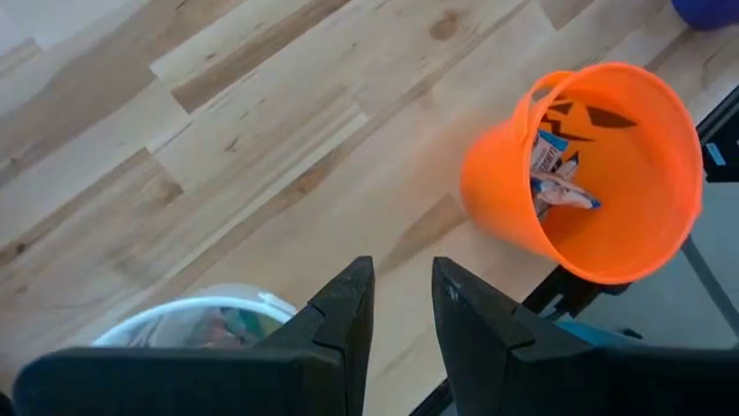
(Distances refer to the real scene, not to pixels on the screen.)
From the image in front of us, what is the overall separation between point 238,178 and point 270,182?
2.5 cm

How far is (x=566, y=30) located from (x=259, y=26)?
11.54 inches

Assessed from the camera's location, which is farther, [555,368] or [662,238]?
[662,238]

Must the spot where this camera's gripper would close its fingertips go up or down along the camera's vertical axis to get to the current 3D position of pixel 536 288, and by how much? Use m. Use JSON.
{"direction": "down", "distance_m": 0.057}

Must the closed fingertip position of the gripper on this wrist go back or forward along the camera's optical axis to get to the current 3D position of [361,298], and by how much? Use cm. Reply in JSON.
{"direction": "back", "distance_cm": 3.2}

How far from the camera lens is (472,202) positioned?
0.322 metres

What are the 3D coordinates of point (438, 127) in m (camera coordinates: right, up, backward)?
(0.059, 0.075, -0.335)

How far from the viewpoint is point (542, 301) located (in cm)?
36.4

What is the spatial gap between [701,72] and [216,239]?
536 mm

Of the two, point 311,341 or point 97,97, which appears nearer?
point 311,341

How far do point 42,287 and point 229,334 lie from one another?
0.136 m

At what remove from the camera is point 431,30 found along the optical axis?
0.331 m

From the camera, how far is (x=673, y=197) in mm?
272

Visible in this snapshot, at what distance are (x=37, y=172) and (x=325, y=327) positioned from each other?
30.1 centimetres

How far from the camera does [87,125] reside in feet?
0.872

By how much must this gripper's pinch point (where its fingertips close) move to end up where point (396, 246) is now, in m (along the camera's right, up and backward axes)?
(0.011, -0.012, -0.219)

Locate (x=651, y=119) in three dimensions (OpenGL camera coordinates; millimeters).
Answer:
(206, 67, -273)

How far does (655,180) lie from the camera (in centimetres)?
28.5

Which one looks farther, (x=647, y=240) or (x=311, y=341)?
(x=647, y=240)

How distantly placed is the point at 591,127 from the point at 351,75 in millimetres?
205

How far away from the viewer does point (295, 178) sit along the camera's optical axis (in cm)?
30.5

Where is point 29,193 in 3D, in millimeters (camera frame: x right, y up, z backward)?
(-239, 12, -258)

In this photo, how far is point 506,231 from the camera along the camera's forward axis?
11.42 inches

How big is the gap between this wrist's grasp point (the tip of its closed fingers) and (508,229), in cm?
19.6

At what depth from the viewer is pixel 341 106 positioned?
0.312 metres
